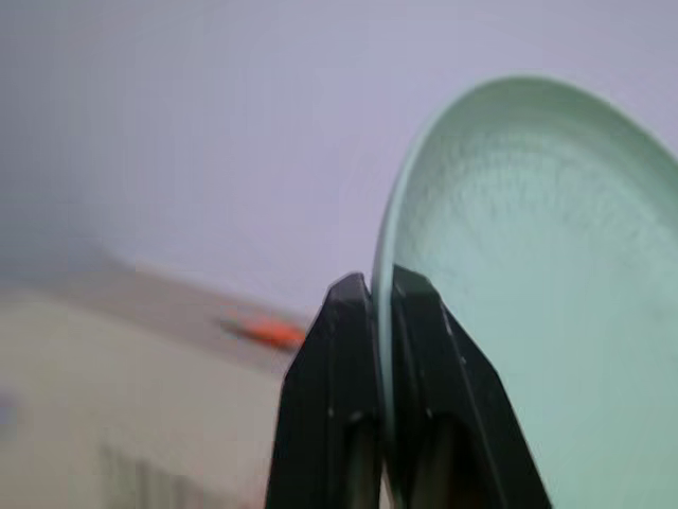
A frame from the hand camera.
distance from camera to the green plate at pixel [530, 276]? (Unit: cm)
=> Roughly 14.1 cm.
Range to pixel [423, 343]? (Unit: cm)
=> I'd estimate 6.7 cm.
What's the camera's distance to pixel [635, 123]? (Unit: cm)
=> Maybe 16.9 cm.
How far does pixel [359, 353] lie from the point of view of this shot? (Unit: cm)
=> Pixel [359, 353] sits about 6.6 cm away.
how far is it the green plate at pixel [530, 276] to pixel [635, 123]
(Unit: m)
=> approx 0.088 m
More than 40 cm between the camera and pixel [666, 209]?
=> No
